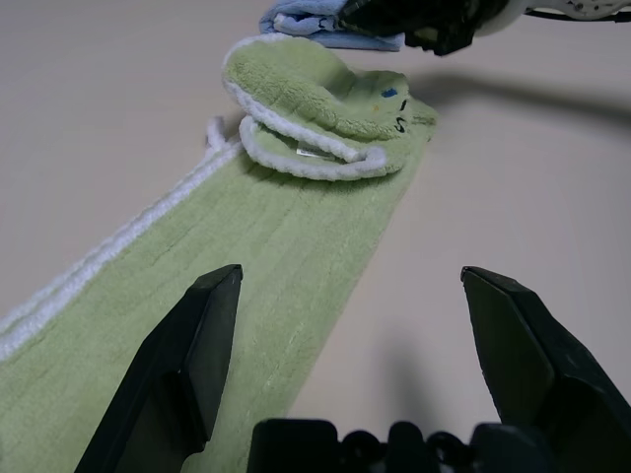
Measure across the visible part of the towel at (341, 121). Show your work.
Physical span: about 15.0 cm
Edge pixels: (224, 80), (421, 150)
Span in pixels = sqrt((421 - 224)^2 + (150 - 80)^2) = 209 px
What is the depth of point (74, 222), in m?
0.230
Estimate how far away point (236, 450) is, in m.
0.142
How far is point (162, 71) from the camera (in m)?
0.390
